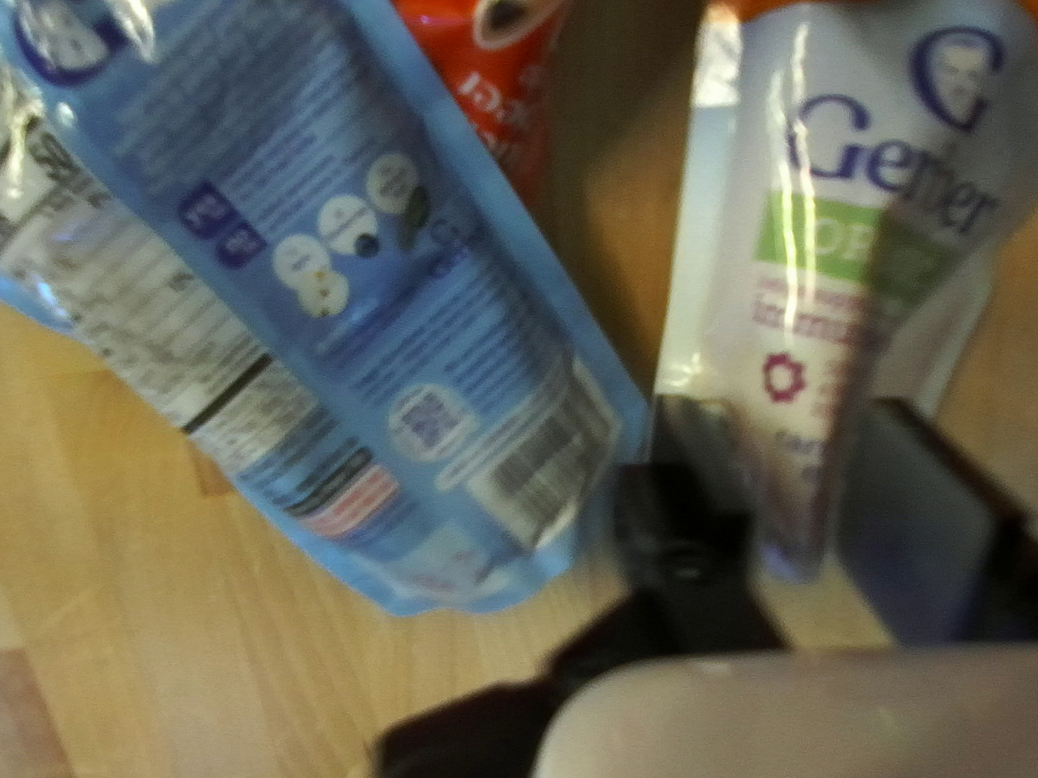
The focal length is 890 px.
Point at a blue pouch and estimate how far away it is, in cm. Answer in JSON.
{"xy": [193, 170], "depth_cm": 12.8}
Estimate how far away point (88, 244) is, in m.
0.132
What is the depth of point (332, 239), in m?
0.136
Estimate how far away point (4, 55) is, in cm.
12.1
